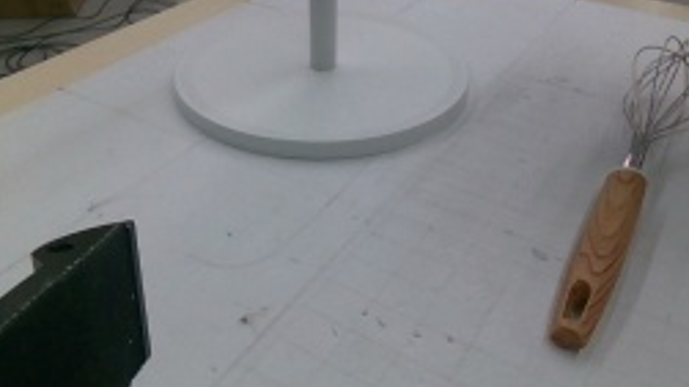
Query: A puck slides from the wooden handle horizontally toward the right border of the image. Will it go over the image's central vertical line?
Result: no
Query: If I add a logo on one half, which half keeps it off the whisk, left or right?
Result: left
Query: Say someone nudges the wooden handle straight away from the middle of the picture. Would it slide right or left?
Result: right
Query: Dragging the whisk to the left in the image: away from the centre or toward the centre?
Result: toward the centre
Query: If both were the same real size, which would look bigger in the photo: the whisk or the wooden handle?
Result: the wooden handle
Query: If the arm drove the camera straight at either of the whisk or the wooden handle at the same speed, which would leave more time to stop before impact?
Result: the whisk
